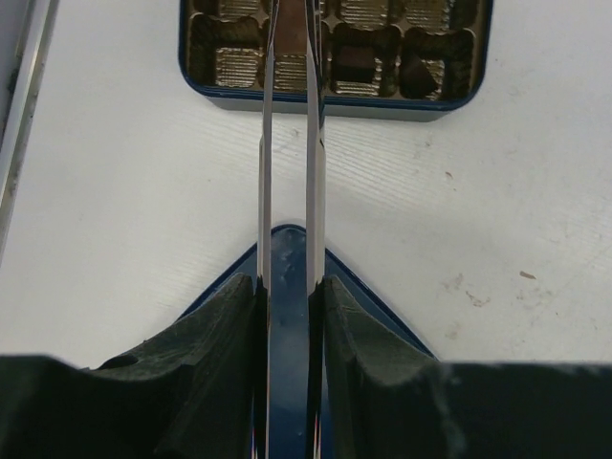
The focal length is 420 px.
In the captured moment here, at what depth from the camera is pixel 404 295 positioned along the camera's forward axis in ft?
1.04

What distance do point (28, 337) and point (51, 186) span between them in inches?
4.93

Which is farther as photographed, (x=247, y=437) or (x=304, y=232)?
(x=304, y=232)

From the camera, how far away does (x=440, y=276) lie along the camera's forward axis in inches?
12.34

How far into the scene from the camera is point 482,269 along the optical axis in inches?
12.28

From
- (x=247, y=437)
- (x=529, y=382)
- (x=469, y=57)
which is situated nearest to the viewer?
(x=529, y=382)

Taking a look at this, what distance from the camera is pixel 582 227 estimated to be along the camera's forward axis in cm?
30.6

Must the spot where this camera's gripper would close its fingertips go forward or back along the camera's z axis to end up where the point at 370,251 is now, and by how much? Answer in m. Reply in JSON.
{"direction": "forward", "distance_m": 0.164}

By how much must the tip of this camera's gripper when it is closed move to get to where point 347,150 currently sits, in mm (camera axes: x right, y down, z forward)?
(37, -77, 157)

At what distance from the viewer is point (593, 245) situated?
30.7 cm

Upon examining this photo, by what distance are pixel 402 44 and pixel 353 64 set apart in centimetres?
3.2

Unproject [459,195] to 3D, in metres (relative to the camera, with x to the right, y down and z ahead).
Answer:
(0.113, -0.025, 0.307)

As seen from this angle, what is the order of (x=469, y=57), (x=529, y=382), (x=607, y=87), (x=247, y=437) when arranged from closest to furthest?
(x=529, y=382)
(x=247, y=437)
(x=469, y=57)
(x=607, y=87)

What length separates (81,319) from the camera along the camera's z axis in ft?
1.07

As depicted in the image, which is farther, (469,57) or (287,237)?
(287,237)

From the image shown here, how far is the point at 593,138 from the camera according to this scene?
0.980 ft

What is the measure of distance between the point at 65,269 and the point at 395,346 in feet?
1.05

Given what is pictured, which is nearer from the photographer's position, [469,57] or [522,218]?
[469,57]

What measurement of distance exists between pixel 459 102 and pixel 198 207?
0.19 m

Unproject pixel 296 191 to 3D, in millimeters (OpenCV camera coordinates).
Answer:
(-7, -28, 310)

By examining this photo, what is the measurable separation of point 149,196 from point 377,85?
0.607 feet

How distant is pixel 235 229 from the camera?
0.32m

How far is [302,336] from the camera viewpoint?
0.32 metres

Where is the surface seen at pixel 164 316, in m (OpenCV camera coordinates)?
(-0.111, 0.069, 0.324)

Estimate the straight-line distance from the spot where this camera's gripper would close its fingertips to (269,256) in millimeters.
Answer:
163

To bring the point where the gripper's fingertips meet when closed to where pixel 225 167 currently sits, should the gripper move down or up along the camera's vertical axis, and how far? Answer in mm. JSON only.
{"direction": "up", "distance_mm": 65}

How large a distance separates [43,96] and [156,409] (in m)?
0.34
